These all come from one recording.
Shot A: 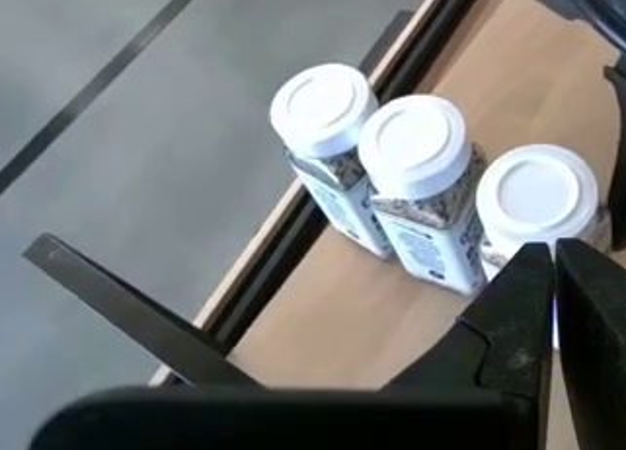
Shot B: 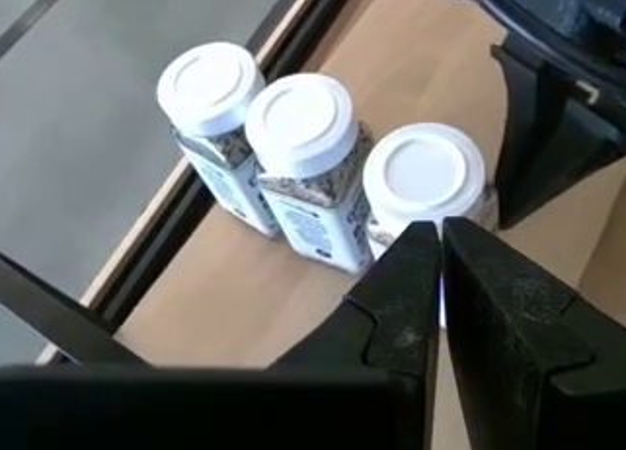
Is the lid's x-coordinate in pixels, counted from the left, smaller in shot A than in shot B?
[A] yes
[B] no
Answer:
B
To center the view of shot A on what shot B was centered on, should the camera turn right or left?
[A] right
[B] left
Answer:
A
